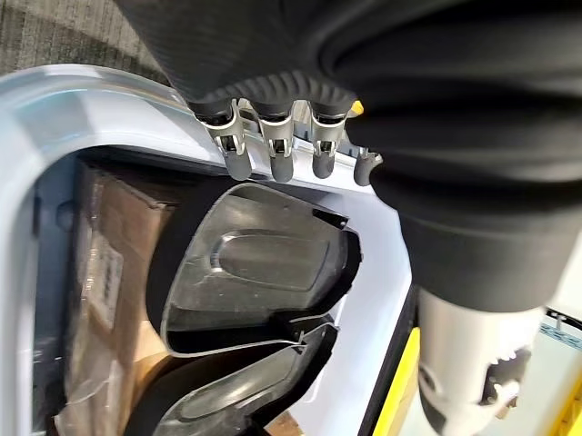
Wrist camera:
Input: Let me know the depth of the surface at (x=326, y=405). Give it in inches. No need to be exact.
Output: 18 inches
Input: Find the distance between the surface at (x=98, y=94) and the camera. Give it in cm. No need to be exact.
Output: 10 centimeters
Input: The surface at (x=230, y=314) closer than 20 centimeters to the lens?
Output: No
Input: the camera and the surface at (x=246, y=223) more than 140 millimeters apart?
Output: Yes
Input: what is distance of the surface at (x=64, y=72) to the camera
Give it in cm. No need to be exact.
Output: 10 centimeters
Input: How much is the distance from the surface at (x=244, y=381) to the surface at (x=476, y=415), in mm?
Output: 270 millimeters
